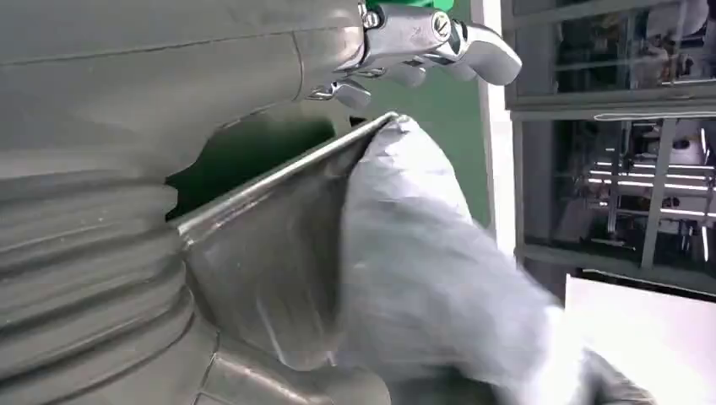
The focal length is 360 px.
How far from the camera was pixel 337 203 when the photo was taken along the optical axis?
29.5cm

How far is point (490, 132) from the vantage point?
2.432m

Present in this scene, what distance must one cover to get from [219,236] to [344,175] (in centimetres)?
11.8

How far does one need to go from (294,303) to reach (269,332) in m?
0.027

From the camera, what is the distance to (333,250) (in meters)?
0.299

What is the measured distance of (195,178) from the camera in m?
0.258

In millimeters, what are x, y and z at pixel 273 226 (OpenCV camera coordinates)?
(-61, 15, 243)

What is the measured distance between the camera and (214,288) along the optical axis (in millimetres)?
211

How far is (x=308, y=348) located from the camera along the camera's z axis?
288mm

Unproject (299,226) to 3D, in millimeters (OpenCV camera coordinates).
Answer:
(-48, 16, 264)

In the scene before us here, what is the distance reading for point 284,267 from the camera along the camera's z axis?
25.7 cm

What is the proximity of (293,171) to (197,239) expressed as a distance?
0.253ft

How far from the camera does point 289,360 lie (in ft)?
0.887

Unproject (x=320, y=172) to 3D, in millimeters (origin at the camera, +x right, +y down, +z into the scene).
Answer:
(-33, -24, 273)

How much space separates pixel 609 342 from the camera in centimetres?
259.9
